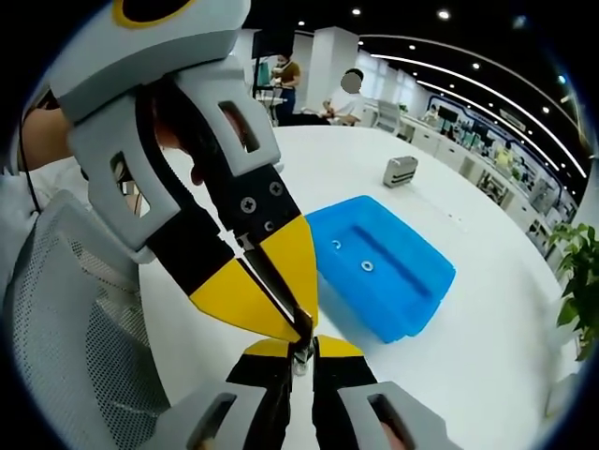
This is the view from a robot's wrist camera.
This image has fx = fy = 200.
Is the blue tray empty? No, there are small ring-shaped parts in it.
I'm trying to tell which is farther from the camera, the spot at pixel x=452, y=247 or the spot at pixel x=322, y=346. spot at pixel x=452, y=247
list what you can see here Two yellow-tipped grippers, a blue tray with small rings in it, a small grey boxy object, a white table, a grey mesh chair, a green plant, and people and desks in the background.
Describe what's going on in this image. Two grippers with yellow and black fingertips meet over a white table with a blue tray on it, in a busy office with people in the background.
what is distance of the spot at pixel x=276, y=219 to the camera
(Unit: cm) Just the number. 7.2
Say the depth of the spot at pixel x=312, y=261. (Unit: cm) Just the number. 7.9
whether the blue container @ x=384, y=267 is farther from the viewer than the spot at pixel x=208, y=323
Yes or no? yes
